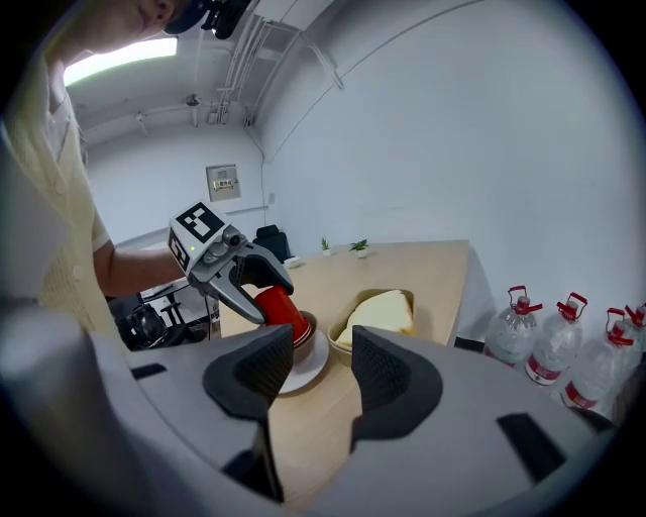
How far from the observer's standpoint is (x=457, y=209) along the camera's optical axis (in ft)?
2.08

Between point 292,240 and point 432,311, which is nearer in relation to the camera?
point 432,311

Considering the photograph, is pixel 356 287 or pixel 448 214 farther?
pixel 448 214

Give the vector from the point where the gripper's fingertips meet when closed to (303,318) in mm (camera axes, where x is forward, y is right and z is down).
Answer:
(126, -24, 54)

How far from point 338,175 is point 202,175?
204.3cm

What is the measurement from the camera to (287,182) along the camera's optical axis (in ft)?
6.17

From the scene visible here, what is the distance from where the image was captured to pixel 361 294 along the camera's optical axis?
1.033ft

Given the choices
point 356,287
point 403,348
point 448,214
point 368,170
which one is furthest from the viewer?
point 368,170

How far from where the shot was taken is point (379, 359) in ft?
0.23

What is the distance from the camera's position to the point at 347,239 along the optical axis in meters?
1.35

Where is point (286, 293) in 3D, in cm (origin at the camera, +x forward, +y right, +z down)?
(23.4, -5.7, 6.6)

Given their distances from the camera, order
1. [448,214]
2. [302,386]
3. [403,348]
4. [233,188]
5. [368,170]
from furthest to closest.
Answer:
[233,188]
[368,170]
[448,214]
[302,386]
[403,348]

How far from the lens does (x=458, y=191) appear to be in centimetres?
60.3

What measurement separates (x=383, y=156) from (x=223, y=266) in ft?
3.57

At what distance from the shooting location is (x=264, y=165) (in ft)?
7.35

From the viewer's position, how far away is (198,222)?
0.562ft

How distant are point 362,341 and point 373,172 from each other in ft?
3.69

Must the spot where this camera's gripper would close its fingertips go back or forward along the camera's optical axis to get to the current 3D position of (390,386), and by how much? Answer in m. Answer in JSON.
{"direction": "back", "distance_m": 0.048}

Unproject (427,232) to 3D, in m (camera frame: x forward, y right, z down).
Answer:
(0.802, 0.628, -0.115)

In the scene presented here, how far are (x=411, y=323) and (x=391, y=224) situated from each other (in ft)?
3.10

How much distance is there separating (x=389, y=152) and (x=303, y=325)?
1.07 m

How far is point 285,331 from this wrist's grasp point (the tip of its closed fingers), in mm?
27

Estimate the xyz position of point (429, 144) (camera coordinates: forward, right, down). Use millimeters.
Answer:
(635, 593, -593)

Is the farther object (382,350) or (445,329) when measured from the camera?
(445,329)

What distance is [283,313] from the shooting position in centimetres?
20.4

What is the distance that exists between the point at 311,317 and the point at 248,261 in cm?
14.7

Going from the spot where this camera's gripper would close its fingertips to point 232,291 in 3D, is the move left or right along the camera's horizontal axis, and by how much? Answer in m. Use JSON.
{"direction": "left", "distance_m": 0.115}
